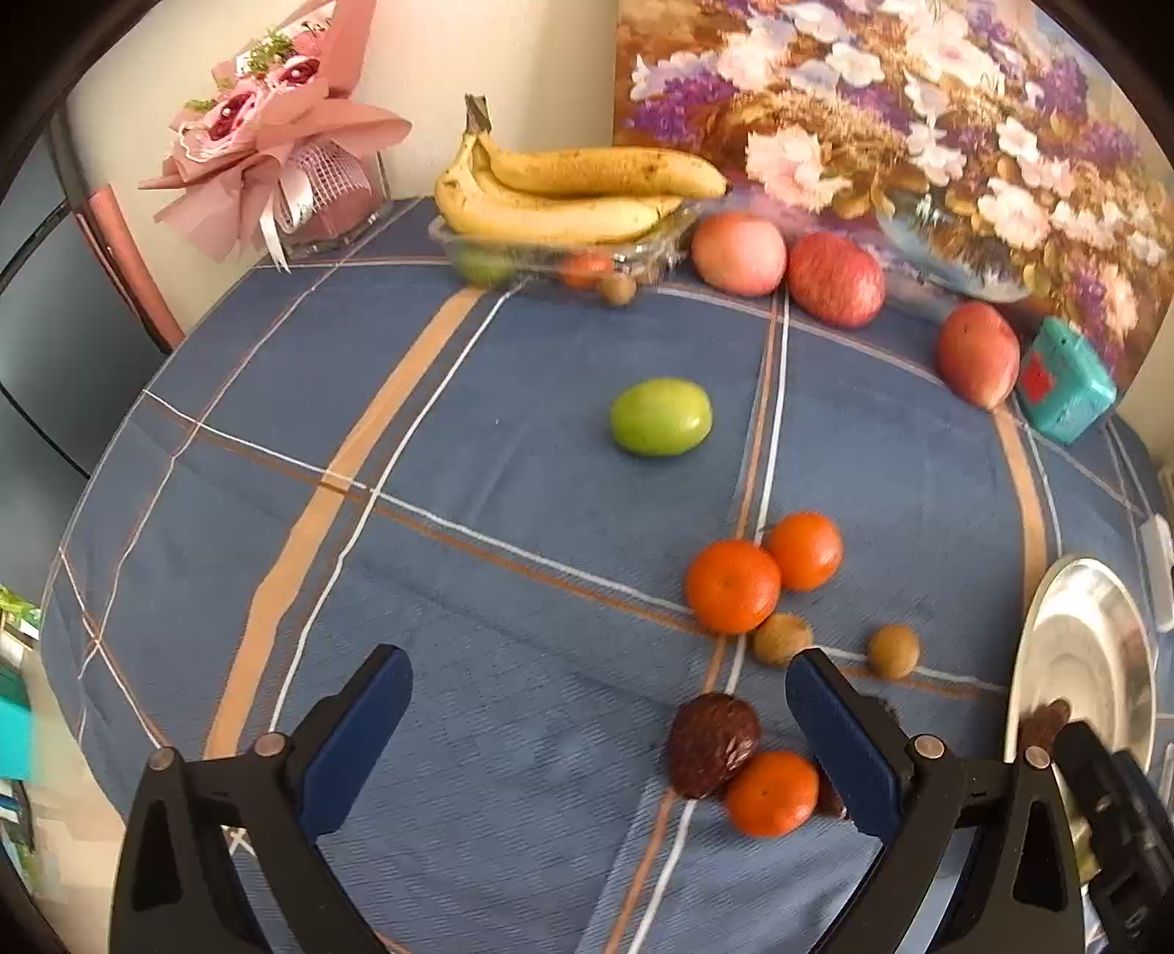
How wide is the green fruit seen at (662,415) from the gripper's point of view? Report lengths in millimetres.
51mm
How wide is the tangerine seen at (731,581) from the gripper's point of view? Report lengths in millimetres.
39mm
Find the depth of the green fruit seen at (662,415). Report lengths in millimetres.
214mm
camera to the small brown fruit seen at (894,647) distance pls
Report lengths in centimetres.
16cm
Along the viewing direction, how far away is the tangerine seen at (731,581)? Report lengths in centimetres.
17cm
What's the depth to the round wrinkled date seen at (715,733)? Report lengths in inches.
6in
